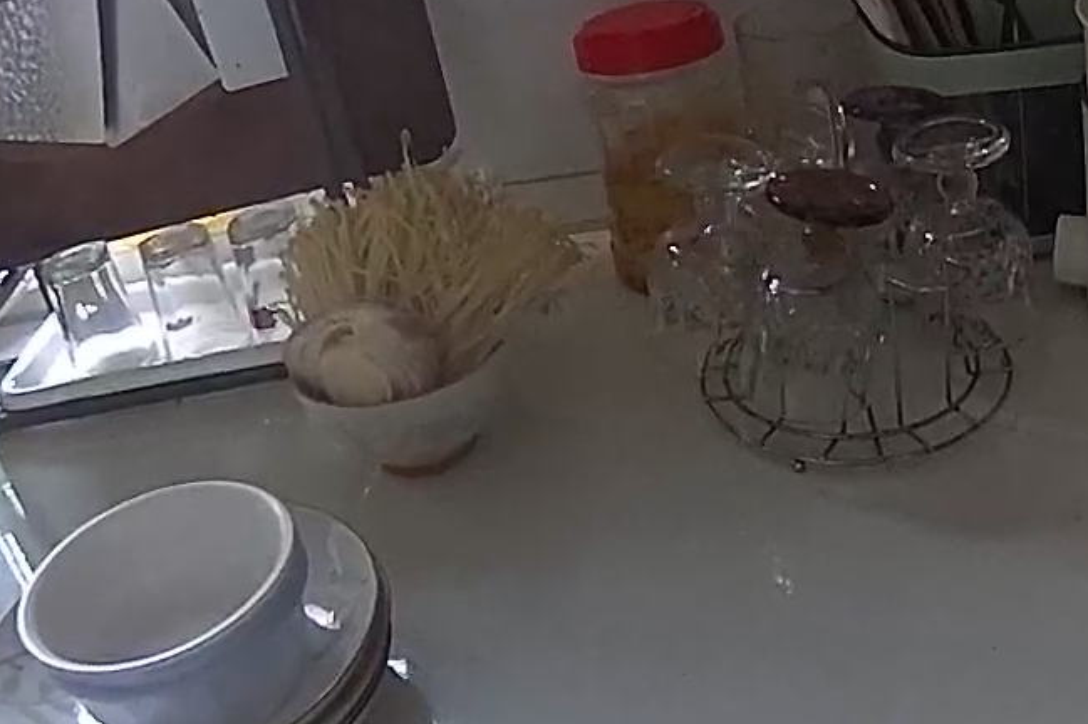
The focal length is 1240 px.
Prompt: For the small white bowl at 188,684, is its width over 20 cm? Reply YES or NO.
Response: NO

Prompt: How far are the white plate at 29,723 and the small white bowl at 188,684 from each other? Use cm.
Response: The distance is about 10.2 cm.

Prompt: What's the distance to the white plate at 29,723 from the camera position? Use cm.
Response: About 51.0 cm.

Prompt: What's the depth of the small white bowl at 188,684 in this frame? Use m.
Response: Estimated at 0.453 m.

